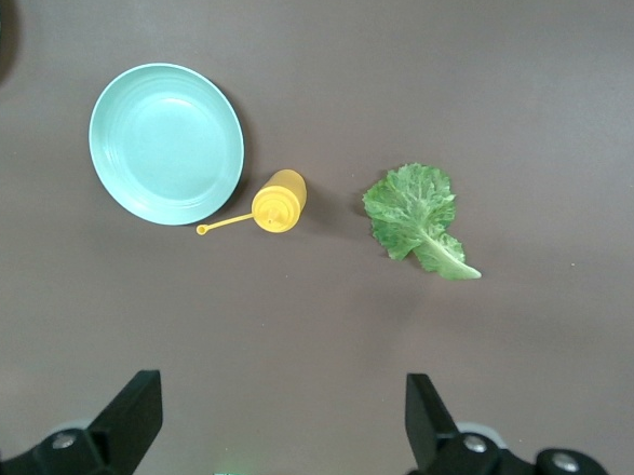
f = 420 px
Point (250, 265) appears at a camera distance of 0.579 meters.
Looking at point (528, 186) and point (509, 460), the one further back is point (528, 186).
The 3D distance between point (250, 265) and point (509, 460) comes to 0.495 meters.
